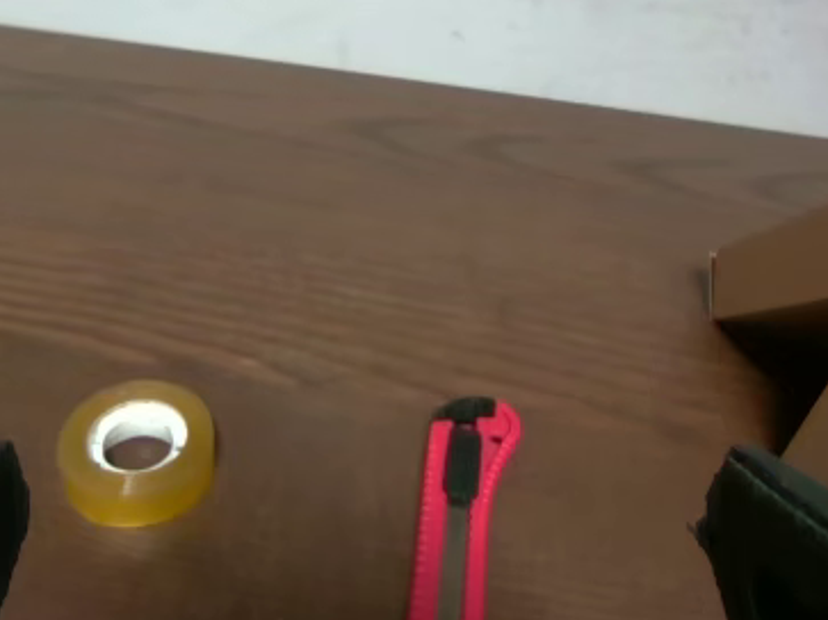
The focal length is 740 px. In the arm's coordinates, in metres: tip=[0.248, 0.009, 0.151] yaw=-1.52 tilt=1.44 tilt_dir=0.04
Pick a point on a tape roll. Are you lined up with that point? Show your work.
Tape roll: at (144, 406)
Going straight down, the gripper lands: below the picture
Error right in the picture ≈ -0.069 m
Error up in the picture ≈ 0.140 m
Picture right, in the arm's axes = (cos(yaw), sin(yaw)) = (cos(-1.52), sin(-1.52)) = (0.051, -0.999)
Picture up, in the arm's axes = (-sin(yaw), cos(yaw)) = (0.999, 0.051)
Move = error right × picture right + error up × picture up = -0.069 × (0.051, -0.999) + 0.140 × (0.999, 0.051) = (0.136, 0.076) m
Target = tip + move = (0.248, 0.009) + (0.136, 0.076) = (0.384, 0.085) m
Length of the move = √(0.136² + 0.076²) = 0.156 m
Lined up (within 0.02 m)? 0.156 ≥ 0.02, so no
